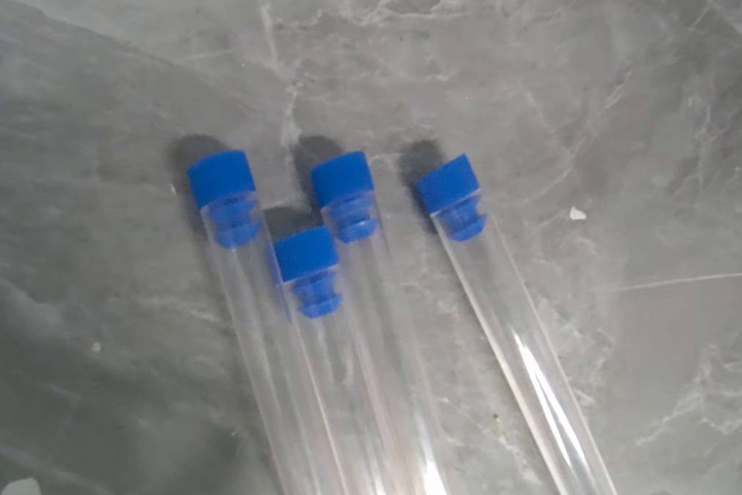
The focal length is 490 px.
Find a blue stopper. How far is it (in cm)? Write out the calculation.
Pixel: (451, 195)
Opposite edges: (439, 168), (473, 236)
Apparent size = sqrt((473 - 439)**2 + (236 - 168)**2) = 76 px
Actual size ~ 2.0 cm
Depth = focal length * actual size / apparent size = 490 * 2.0 / 76 = 12.9 cm
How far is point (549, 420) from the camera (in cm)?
15.1
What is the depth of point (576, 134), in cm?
15.9
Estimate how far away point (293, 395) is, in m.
0.133
